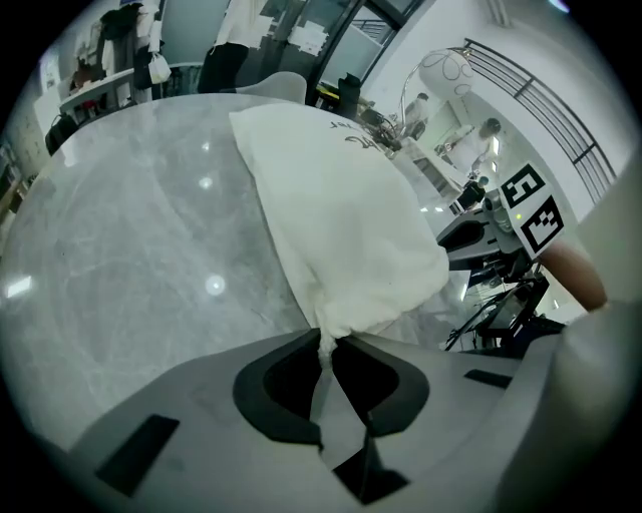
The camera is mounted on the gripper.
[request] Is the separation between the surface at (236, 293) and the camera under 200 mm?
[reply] Yes.
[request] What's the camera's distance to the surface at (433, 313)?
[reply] Approximately 18.1 cm.
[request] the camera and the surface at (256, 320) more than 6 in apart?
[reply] No.
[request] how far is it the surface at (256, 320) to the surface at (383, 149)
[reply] Approximately 49.0 cm.
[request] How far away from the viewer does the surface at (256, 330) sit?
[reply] Approximately 9.3 cm.
